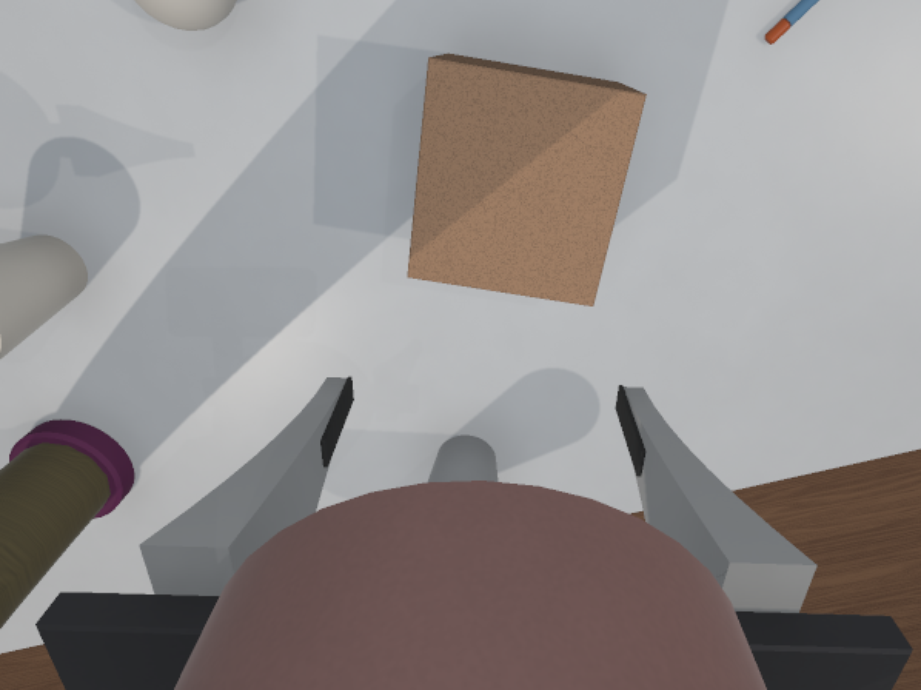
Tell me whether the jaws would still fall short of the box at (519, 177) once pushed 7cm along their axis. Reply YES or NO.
YES
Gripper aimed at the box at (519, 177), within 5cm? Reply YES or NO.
YES
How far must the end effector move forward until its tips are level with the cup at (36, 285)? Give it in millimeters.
Around 209mm forward.
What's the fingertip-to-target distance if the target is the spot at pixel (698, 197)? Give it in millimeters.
Close to 280mm.
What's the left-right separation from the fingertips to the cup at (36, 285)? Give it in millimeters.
From here, 283mm to the left.
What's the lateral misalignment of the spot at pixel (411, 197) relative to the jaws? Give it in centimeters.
Best guess: 5.3cm to the left.
